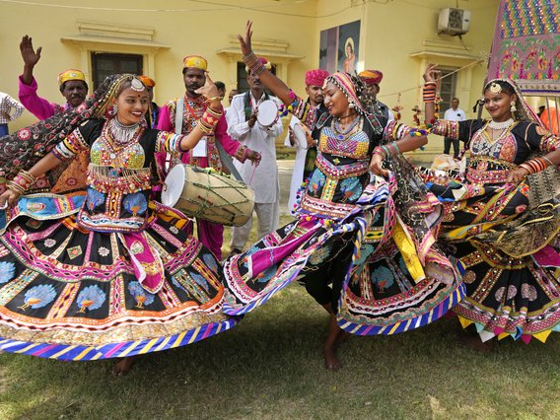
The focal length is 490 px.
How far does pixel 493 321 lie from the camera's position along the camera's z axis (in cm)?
358

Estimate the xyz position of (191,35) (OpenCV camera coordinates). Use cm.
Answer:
(-228, -449, 1257)

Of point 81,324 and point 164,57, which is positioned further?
point 164,57

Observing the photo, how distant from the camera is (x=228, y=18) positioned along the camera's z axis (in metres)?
12.9

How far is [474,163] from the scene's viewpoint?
12.5 feet

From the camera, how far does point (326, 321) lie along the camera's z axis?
4041mm

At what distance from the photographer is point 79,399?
291 centimetres

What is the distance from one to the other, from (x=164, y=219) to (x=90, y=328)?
1.01 m

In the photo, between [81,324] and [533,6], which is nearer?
[81,324]

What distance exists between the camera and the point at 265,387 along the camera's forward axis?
3109 mm

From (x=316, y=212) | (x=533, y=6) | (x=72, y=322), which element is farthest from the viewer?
(x=533, y=6)

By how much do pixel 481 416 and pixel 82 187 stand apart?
3008 millimetres

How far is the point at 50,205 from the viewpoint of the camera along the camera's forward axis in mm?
3174

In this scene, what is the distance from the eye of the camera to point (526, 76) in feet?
18.1

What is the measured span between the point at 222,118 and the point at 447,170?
2017 mm

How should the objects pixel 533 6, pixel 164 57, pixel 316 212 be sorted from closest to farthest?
1. pixel 316 212
2. pixel 533 6
3. pixel 164 57

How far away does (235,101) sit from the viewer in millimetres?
5216

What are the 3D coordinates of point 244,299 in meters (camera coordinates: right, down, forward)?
(-0.22, 0.55, 2.98)

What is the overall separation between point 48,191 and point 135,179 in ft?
2.52

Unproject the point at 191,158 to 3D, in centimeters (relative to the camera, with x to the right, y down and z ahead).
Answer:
(-81, -47, 446)

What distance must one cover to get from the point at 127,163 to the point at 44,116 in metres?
1.88

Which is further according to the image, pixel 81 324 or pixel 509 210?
pixel 509 210

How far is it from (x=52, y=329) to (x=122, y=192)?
3.11 feet
